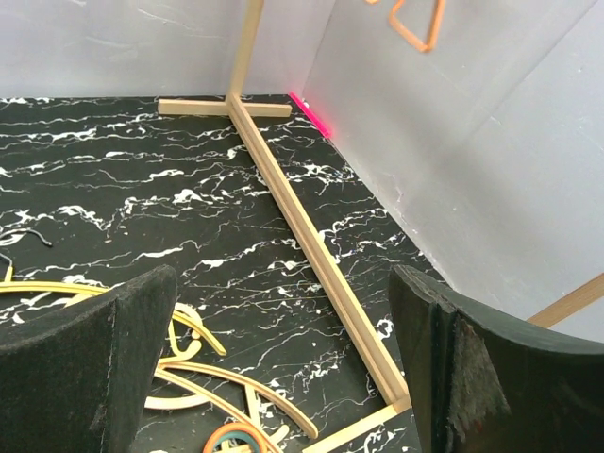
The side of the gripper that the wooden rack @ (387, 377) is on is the right.
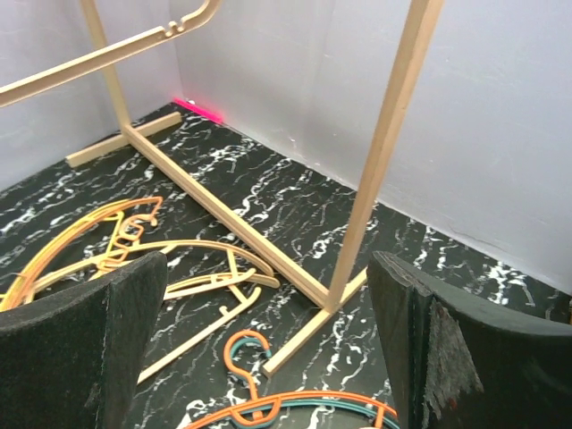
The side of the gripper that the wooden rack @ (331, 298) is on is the right.
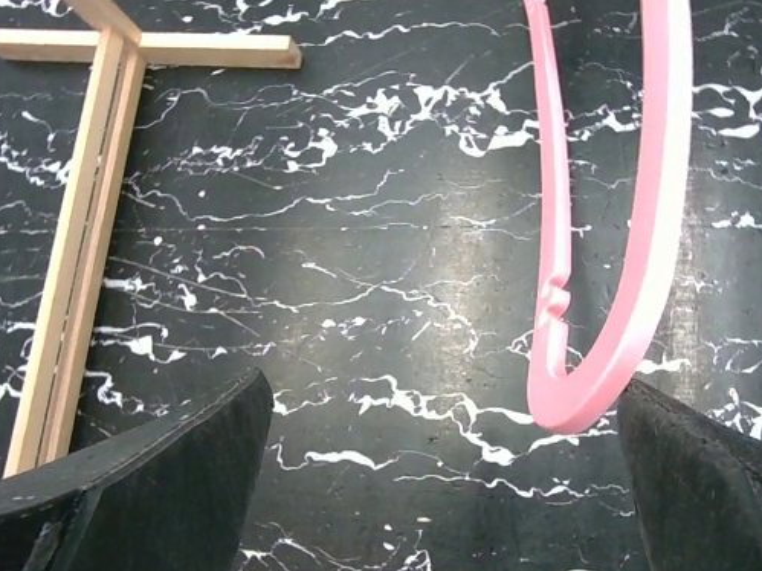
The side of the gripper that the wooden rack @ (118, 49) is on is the left.
